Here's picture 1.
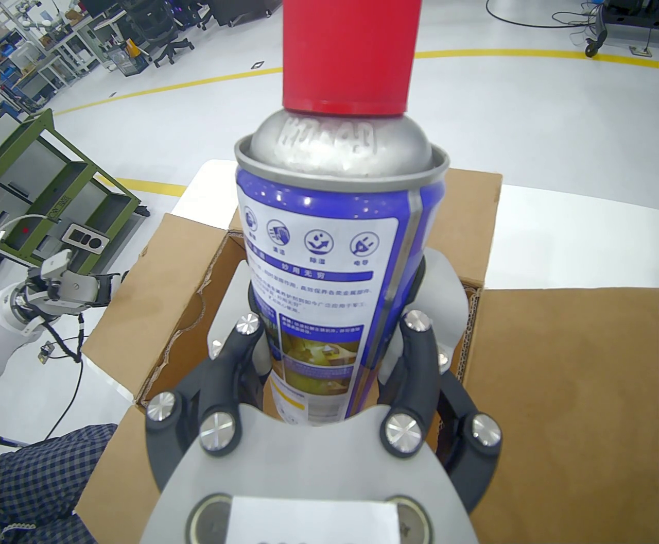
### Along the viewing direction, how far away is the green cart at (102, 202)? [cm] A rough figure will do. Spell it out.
One hundred sixty-five centimetres

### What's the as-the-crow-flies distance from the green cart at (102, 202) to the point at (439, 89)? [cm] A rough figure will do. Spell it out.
Two hundred thirty-five centimetres

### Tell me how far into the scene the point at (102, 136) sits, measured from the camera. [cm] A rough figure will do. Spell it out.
Two hundred seventy centimetres

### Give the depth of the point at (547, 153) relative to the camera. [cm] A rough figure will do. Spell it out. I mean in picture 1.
One hundred six centimetres

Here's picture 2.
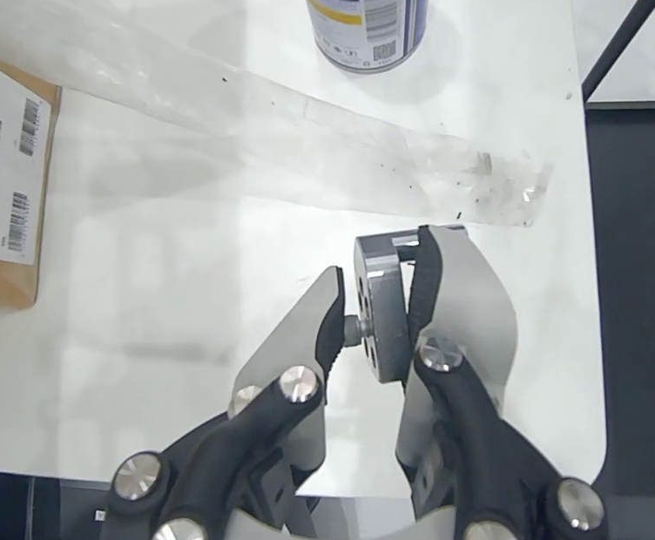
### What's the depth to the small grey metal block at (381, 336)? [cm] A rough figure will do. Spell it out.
Twelve centimetres

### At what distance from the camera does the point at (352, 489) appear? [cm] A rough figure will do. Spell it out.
Twenty-one centimetres

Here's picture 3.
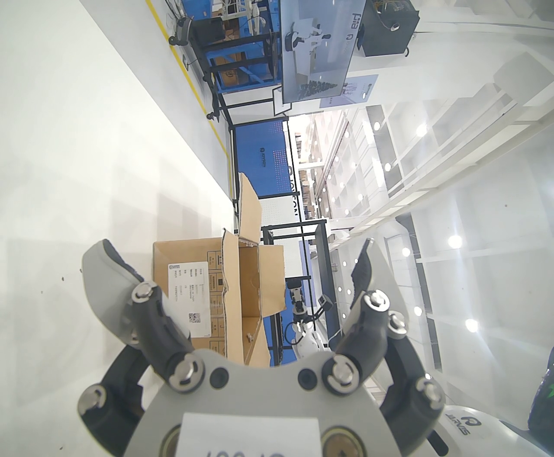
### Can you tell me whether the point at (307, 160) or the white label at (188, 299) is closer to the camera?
The white label at (188, 299)

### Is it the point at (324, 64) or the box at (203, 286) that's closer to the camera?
The box at (203, 286)

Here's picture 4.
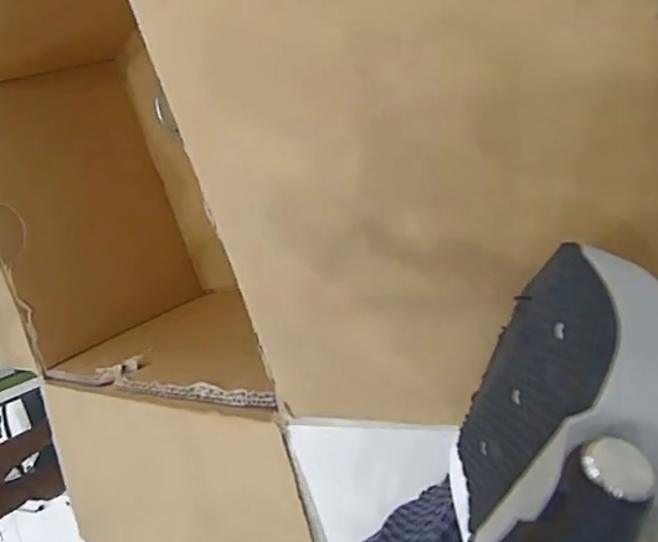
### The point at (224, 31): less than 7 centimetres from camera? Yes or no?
No

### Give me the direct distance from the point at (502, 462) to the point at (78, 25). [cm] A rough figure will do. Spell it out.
Thirty-seven centimetres

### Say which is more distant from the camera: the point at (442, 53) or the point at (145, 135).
The point at (145, 135)

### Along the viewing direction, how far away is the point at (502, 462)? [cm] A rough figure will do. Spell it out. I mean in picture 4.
Nine centimetres

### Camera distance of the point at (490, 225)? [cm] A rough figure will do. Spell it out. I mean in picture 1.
Twenty-two centimetres

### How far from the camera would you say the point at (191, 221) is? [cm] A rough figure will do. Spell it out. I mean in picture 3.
Fifty-five centimetres

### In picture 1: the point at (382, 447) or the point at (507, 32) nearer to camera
The point at (382, 447)

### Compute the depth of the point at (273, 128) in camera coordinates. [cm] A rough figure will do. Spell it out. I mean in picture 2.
Twenty-four centimetres

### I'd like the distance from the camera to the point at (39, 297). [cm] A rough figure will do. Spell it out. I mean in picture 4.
Forty centimetres

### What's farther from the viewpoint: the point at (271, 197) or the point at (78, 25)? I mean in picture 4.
The point at (78, 25)

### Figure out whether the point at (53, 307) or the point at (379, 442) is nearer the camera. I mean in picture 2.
The point at (379, 442)

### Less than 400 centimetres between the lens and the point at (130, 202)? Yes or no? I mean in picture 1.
Yes

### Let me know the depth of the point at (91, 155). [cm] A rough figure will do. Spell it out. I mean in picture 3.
Twenty-six centimetres

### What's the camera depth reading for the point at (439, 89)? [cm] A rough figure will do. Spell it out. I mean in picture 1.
One hundred forty-four centimetres

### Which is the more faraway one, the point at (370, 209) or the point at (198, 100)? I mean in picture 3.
The point at (370, 209)

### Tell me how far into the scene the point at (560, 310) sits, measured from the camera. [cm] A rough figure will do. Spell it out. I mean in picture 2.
Twenty centimetres

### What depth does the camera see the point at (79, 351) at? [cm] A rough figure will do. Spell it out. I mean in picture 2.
Twenty-four centimetres

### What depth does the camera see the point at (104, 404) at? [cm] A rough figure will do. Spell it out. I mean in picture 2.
Twenty-four centimetres

